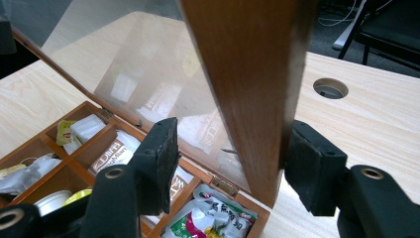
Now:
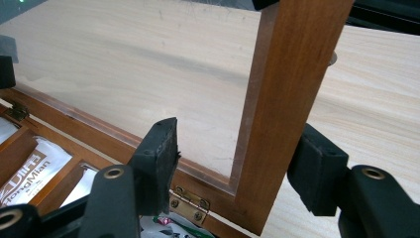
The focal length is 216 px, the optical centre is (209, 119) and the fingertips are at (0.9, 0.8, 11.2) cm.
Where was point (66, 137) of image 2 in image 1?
[141, 132]
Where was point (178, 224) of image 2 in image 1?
[217, 198]
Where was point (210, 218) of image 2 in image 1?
[239, 195]
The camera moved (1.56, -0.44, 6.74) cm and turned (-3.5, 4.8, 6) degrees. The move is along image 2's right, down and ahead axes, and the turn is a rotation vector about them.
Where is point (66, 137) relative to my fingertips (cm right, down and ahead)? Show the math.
In image 1: (141, 132)
Lens distortion: small
With the camera's turn undone = (141, 132) rotated by (3.5, -4.8, -6) degrees = (122, 127)
Parallax in x = 122 - 66 = 56 px
Pixels from centre = 122 - 209 = -87 px
Depth = (focal length × move right - pixels from centre × move ahead) / parallax = (216 × 1.56 - (-87) × 6.74) / 56 = (336.96 - (-586.38)) / 56 = 923.34 / 56 = 16.5 cm
Right of the camera = (x - centre x) × depth / focal length = (66 - 209) × 16.5 / 216 = -10.9 cm
Down from the camera = (y - centre y) × depth / focal length = (137 - 119) × 16.5 / 216 = 1.4 cm
From the fingertips = (right, down, depth) - fingertips = (-10.9, 1.4, 16.5) - (0.9, 0.8, 11.2) = (-11.8, 0.6, 5.3) cm
Would closing now pinch that exact spot? no
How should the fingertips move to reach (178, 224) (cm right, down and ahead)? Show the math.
In image 1: (217, 198)
Lens distortion: small
With the camera's turn undone = (217, 198) rotated by (3.5, -4.8, -6) degrees = (206, 183)
Parallax in y = 183 - 224 = -41 px
Pixels from centre = 183 - 119 = 64 px
Depth = (focal length × move down - pixels from centre × move ahead) / parallax = (216 × (-0.44) - 64 × 6.74) / (-41) = (-95.04 - 431.36) / (-41) = -526.4 / (-41) = 12.8 cm
Right of the camera = (x - centre x) × depth / focal length = (178 - 209) × 12.8 / 216 = -1.8 cm
Down from the camera = (y - centre y) × depth / focal length = (224 - 119) × 12.8 / 216 = 6.2 cm
From the fingertips = (right, down, depth) - fingertips = (-1.8, 6.2, 12.8) - (0.9, 0.8, 11.2) = (-2.7, 5.4, 1.6) cm
Would closing now pinch that exact spot? no
